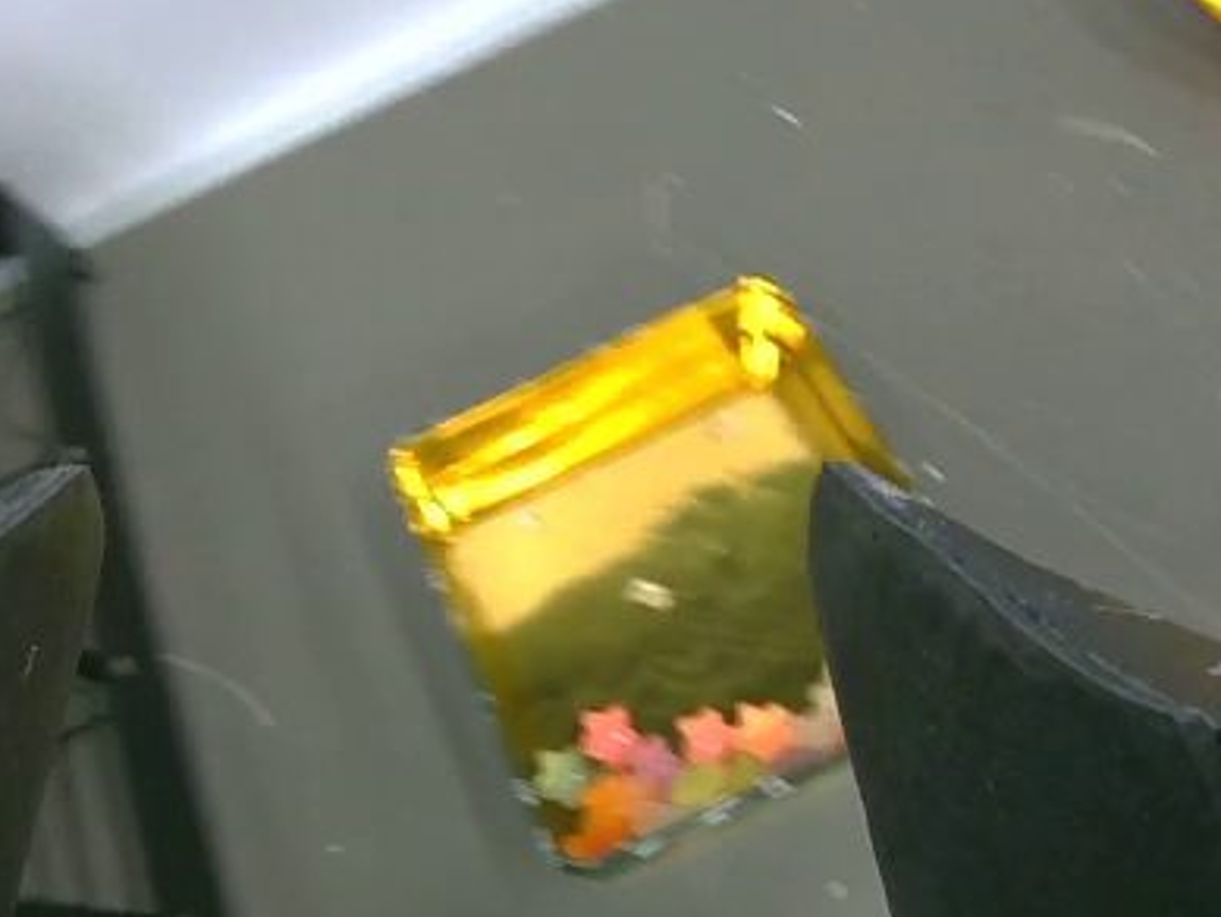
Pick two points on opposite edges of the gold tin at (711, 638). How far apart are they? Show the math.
Actual span: about 17.8 cm
Edges: (583, 356), (782, 793)
Apparent span = sqrt((782 - 583)^2 + (793 - 356)^2) = 480 px
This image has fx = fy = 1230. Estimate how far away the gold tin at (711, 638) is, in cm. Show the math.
Depth = focal length * actual span / apparent span = 1230 * 17.8 / 480 = 45.6 cm
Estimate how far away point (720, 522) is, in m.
0.49
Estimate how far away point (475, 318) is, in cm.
56.5
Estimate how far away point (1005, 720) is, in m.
0.09
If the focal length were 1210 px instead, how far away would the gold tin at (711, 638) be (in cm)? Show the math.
Depth = focal length * actual span / apparent span = 1210 * 17.8 / 480 = 44.9 cm
